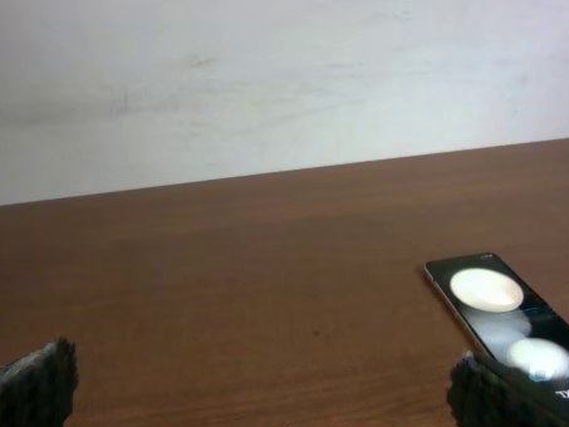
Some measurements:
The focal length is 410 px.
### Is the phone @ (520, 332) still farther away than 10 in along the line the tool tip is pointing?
no

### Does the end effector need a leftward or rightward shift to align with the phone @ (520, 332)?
Right, that's it.

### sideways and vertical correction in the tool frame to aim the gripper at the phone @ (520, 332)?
It's 7.3 in right and 5.2 in down.

